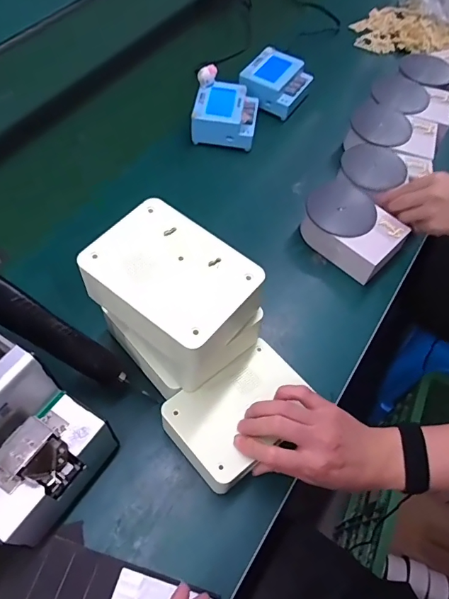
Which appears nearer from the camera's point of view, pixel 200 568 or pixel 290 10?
pixel 200 568

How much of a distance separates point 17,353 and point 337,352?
0.366 meters

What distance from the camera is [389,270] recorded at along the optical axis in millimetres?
596

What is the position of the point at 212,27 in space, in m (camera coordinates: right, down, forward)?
(-0.025, -0.557, 0.961)

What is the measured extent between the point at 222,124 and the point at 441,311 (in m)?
0.547

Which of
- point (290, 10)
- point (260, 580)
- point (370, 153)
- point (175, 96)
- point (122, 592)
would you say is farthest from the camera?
point (290, 10)

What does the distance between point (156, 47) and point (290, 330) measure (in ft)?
2.427

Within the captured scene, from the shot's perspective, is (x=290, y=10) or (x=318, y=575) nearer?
(x=318, y=575)

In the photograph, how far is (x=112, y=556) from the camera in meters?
0.375

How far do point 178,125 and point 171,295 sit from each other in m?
0.468

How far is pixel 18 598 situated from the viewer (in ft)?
1.147

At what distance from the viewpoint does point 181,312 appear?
35.0cm

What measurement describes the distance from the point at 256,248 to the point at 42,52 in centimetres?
69.2

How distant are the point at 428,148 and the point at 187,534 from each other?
66.3 cm

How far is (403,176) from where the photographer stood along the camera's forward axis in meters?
0.646

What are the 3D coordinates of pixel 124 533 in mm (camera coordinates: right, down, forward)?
(-99, 233, 388)

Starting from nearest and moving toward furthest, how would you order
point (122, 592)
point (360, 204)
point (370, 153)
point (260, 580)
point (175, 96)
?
point (122, 592), point (260, 580), point (360, 204), point (370, 153), point (175, 96)

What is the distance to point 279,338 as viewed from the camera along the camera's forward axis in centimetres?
53.0

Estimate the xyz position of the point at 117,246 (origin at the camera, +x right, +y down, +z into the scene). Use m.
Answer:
(-0.095, -0.045, 0.380)

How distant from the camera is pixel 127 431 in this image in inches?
17.44

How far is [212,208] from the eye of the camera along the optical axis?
662 millimetres

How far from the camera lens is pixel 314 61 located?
0.898 metres

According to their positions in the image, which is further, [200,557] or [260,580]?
[260,580]
